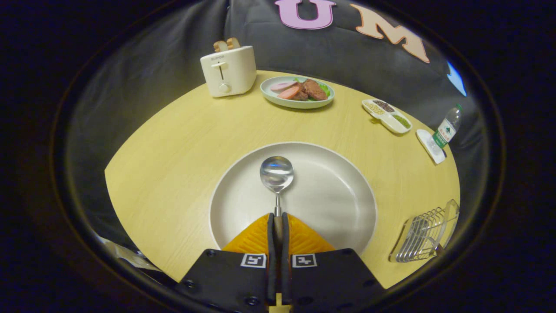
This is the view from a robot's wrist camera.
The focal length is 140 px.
the spoon at <276, 176> distance from viewpoint: 18.6 cm
spatial distance the spoon at <276, 176> to the white plate at <339, 195>: 9.3 cm
nearest to cam (point <306, 170>|point <227, 73>): point <306, 170>
distance from camera to the white plate at <339, 195>: 18.3 cm
sensor-to-point <271, 144> distance: 20.4 cm
point <265, 61> camera distance: 58.0 cm
